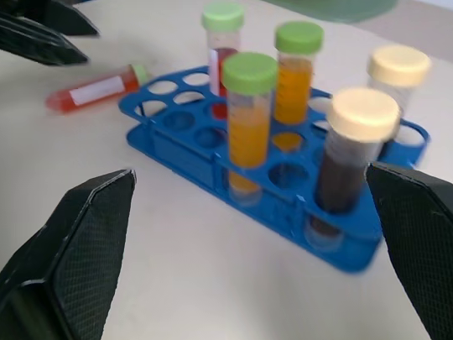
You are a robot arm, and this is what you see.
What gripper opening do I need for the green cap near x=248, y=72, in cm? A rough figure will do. 3
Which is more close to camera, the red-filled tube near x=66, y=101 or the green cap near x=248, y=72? green cap
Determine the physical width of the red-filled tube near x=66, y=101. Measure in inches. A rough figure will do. 1
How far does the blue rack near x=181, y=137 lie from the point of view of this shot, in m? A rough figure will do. 0.26
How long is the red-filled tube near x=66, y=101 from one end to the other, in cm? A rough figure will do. 11
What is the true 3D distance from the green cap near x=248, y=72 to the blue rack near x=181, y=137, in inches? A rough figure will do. 4
